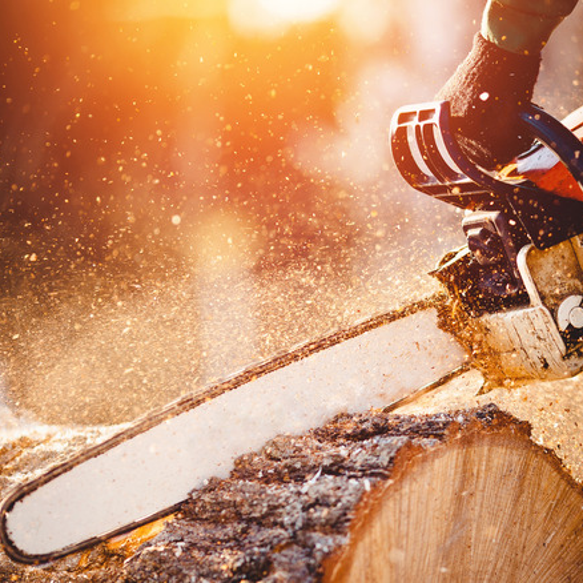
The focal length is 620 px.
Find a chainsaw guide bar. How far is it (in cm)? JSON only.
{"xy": [224, 430], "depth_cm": 58.4}
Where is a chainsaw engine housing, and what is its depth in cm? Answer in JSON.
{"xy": [567, 229], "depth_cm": 51.3}
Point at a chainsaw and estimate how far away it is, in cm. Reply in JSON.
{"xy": [493, 308], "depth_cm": 56.3}
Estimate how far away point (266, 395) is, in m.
0.59
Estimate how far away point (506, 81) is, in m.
0.51
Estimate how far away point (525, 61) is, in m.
0.50
